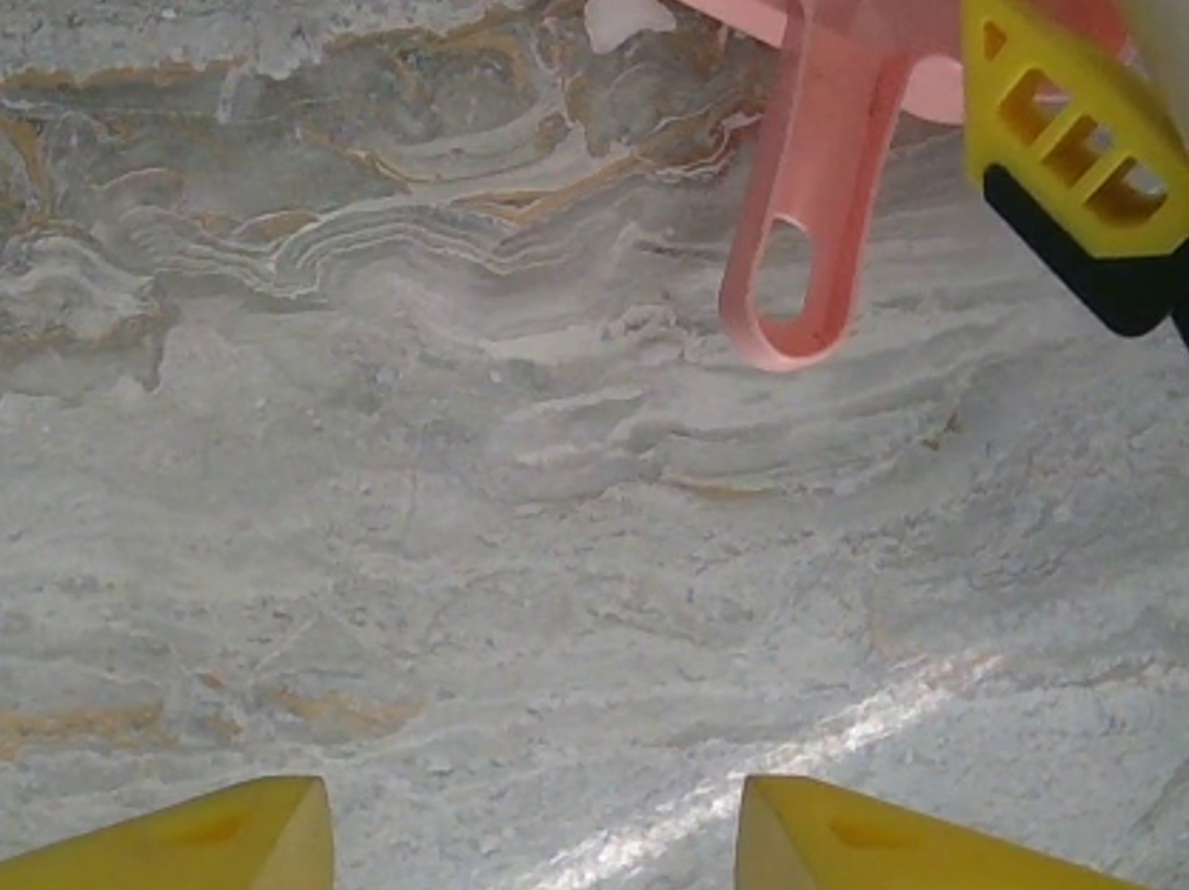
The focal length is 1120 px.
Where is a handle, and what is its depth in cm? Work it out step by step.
Location: (836, 95)
Edge pixels: (751, 180), (869, 211)
Apparent span = √((869 - 751)² + (211 - 180)²) = 122 px
Actual span ≈ 2.5 cm
Depth = focal length × actual span / apparent span = 1120 × 2.5 / 122 = 23.0 cm
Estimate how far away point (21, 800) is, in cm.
22.5
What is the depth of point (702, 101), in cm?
26.2
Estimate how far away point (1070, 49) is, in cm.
18.5
